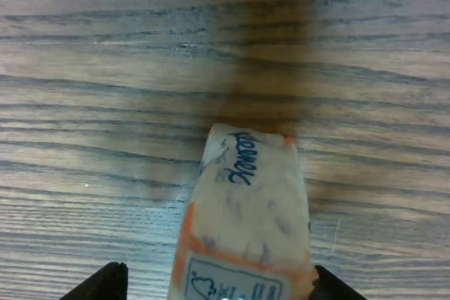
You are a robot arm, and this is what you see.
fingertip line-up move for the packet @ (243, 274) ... 0.2 inches right, then 0.9 inches up.
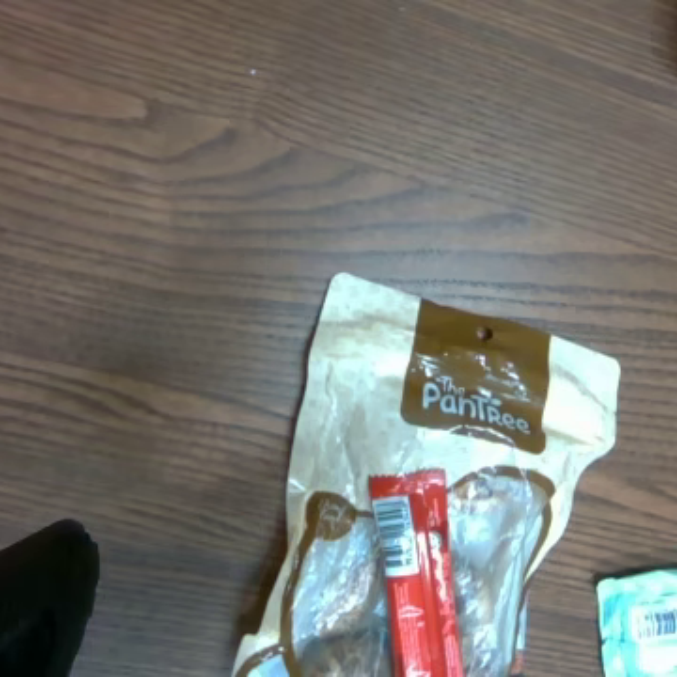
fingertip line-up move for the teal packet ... 5.2 inches right, then 7.6 inches down.
